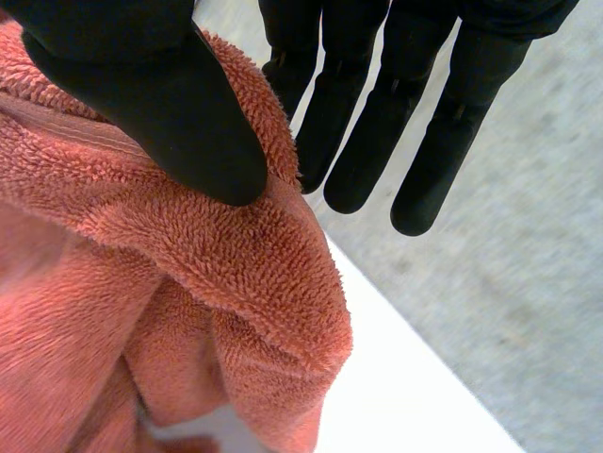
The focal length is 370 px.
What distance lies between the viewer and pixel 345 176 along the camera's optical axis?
0.138m

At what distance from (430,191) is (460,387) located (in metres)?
0.632

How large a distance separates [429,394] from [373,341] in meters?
0.112

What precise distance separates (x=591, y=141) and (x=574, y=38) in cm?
15.4

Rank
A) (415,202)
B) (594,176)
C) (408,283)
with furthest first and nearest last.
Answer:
1. (408,283)
2. (594,176)
3. (415,202)

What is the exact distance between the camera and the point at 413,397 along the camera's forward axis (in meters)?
0.517

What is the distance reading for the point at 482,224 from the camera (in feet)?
2.033

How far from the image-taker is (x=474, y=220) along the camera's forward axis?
625 millimetres

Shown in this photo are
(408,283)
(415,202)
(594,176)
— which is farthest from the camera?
(408,283)

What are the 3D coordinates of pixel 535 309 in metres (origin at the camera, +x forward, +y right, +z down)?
(0.587, 0.379, 0.137)

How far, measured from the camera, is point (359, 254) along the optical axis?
2.413 feet

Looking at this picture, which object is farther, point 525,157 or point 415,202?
point 525,157

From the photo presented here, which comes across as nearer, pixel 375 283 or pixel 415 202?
pixel 415 202

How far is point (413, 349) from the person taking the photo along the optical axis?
24.78 inches

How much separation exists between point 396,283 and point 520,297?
0.669 feet

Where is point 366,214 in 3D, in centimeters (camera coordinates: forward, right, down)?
(72.3, 13.4, -1.7)

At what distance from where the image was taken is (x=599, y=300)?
54.5 cm

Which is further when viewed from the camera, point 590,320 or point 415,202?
point 590,320

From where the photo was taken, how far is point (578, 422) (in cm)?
56.7

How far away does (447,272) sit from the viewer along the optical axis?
0.653 m

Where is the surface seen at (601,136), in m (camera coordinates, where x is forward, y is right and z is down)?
(0.533, 0.440, -0.126)

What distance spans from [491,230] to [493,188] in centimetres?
7.0

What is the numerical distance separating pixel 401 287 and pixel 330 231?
0.179 meters
